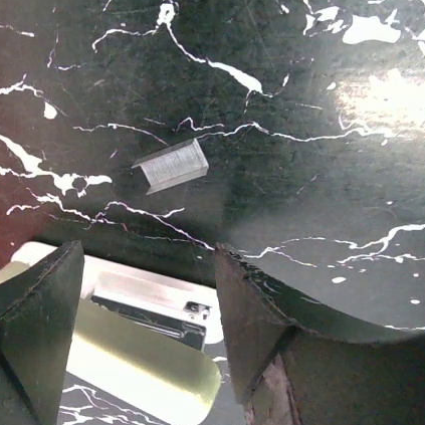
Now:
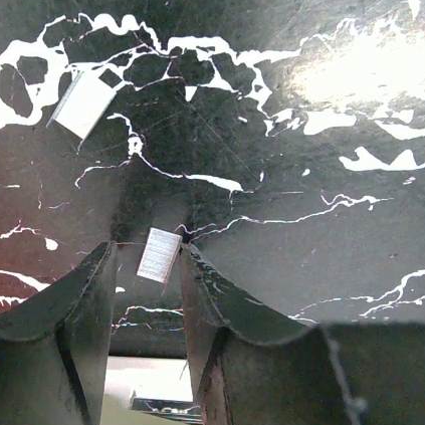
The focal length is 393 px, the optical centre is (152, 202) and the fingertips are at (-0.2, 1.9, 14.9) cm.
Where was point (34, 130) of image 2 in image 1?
out of view
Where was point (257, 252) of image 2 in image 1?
[257, 167]
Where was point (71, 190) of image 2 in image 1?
[87, 52]
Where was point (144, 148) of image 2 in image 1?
[174, 19]
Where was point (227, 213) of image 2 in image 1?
[239, 115]
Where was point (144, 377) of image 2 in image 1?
[107, 277]
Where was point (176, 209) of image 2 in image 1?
[188, 99]
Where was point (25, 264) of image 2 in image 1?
[17, 129]
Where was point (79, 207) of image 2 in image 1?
[90, 74]
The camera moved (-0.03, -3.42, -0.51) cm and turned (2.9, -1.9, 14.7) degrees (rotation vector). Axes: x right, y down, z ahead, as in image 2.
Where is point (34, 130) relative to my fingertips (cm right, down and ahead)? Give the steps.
Match in image 1: out of view, so can't triangulate
Depth ~ 13.5 cm
Right of the camera = (x - centre x) * depth / focal length = (34 - 152) * 13.5 / 393 = -4.1 cm
Down from the camera = (y - centre y) * depth / focal length = (130 - 202) * 13.5 / 393 = -2.5 cm
From the fingertips = (right, down, depth) - fingertips = (-4.1, -2.5, 13.5) - (-0.2, 1.9, 14.9) = (-3.9, -4.4, -1.4) cm
Between the fingers? no
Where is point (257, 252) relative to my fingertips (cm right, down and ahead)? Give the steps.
Match in image 1: (257, 167)
Lens distortion: small
Without the rotation = (257, 167) rotated by (-2.9, 1.9, -14.7) degrees = (261, 159)
Parallax in y = 159 - 252 = -93 px
Pixels from centre = 159 - 202 = -43 px
Depth = (focal length * move down - pixels from centre * move ahead) / parallax = (393 * (-3.42) - (-43) * (-0.51)) / (-93) = (-1344.06 - 21.93) / (-93) = -1365.99 / (-93) = 14.7 cm
Right of the camera = (x - centre x) * depth / focal length = (257 - 152) * 14.7 / 393 = 3.9 cm
Down from the camera = (y - centre y) * depth / focal length = (252 - 202) * 14.7 / 393 = 1.9 cm
From the fingertips = (right, down, depth) - fingertips = (3.9, 1.9, 14.7) - (-0.2, 1.9, 14.9) = (4.1, 0.0, -0.2) cm
Between the fingers? maybe
